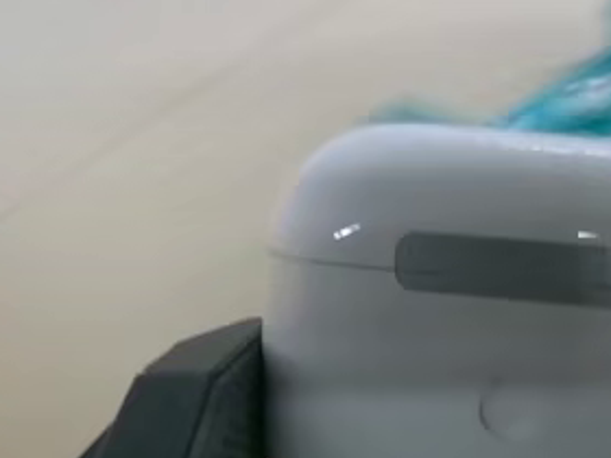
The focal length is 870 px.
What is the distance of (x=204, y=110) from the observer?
0.380 m

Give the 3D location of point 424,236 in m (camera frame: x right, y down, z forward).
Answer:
(0.012, 0.001, 0.084)

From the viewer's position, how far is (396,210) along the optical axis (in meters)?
0.084

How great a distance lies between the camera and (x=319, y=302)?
0.087 metres

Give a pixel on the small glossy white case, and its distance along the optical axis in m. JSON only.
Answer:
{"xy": [513, 334], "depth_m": 0.084}

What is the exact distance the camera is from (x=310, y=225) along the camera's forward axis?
86 mm

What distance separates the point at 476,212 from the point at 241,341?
29 mm

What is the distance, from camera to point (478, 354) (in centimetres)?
8.5

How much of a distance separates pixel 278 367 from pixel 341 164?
2.2 centimetres

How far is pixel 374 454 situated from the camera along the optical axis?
88 millimetres

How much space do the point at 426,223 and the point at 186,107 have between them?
31.2 centimetres

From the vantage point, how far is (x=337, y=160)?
0.087 m

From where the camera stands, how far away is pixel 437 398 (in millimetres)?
86

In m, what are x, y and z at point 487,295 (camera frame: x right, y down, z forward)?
(0.018, 0.007, 0.083)
